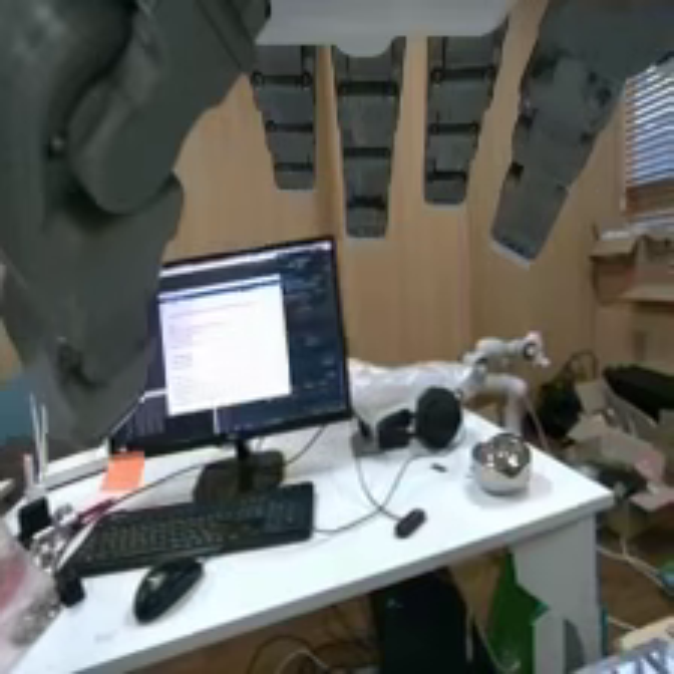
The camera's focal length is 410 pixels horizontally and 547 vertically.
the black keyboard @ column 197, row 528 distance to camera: 30.3 inches
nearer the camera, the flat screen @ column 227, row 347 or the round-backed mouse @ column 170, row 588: The round-backed mouse
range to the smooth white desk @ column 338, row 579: 24.5 inches
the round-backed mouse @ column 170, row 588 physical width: 2.4 inches
